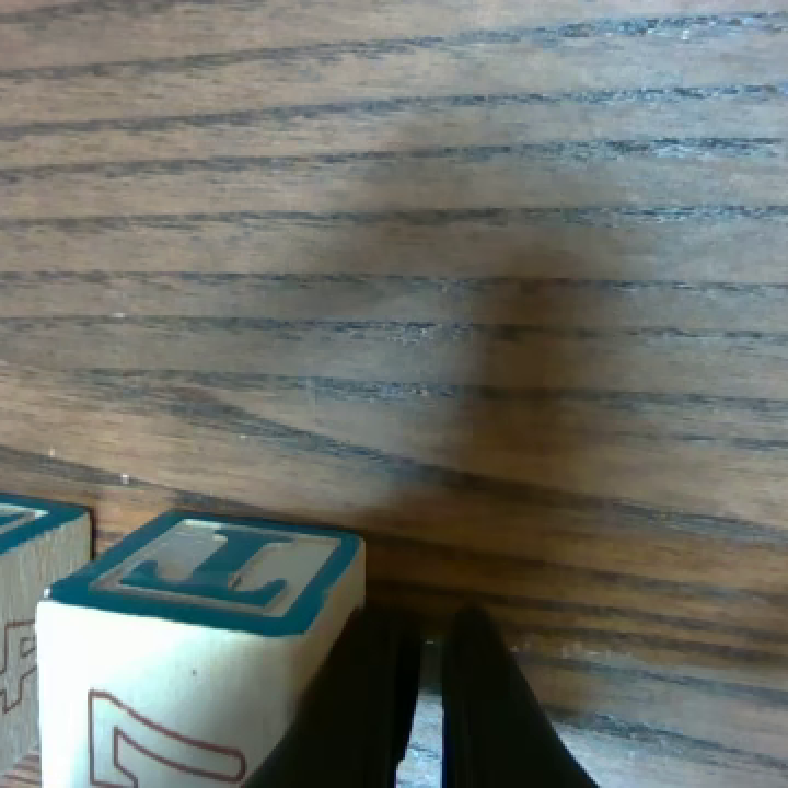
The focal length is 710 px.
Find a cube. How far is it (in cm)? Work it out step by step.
Pixel: (191, 624)
Opposite edges: (42, 650), (329, 650)
Size in the image = 329 − 42 = 287 px
Actual size ≈ 3.1 cm
Distance from the camera = focal length × actual size / size in the image = 710 × 3.1 / 287 = 7.7 cm
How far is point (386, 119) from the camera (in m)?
0.090
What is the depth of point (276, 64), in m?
0.091
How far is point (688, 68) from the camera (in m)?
0.084
